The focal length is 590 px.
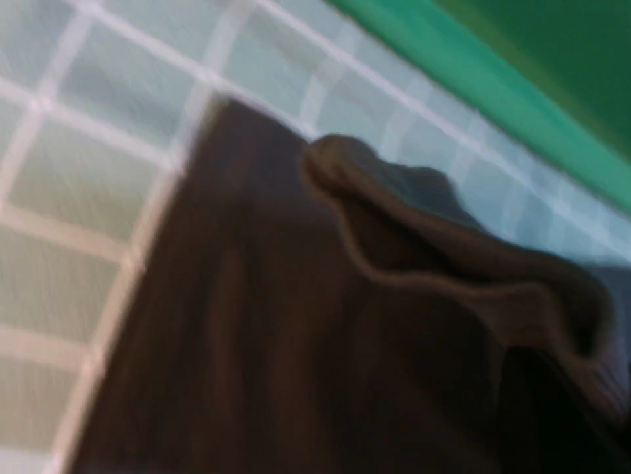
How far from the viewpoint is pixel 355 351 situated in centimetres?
25.5

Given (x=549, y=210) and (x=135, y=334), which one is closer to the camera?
(x=135, y=334)

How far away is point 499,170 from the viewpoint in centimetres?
33.1

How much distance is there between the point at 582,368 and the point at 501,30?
241mm

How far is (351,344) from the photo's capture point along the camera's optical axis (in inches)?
10.00

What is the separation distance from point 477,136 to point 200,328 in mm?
187

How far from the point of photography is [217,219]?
0.23 meters

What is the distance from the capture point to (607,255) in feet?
1.29

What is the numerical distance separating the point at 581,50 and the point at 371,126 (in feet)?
0.41

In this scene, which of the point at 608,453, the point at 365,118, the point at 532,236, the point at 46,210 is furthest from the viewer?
the point at 532,236

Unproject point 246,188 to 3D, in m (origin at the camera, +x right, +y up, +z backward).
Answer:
(-0.028, 0.019, -0.239)

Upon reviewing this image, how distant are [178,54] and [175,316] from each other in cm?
9.7

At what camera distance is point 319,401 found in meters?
0.24

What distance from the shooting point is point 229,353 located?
227mm

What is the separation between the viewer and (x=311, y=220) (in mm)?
253

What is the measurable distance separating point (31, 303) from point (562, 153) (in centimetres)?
30.6

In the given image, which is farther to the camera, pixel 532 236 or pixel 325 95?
pixel 532 236

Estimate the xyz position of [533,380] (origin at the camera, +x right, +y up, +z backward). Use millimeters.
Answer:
(37, -24, -100)

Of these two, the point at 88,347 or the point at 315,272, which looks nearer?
the point at 88,347

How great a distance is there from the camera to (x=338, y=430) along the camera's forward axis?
0.806 ft

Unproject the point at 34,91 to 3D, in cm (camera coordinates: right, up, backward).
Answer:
(-9.1, 4.7, -19.6)

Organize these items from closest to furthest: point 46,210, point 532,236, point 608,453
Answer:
point 608,453
point 46,210
point 532,236
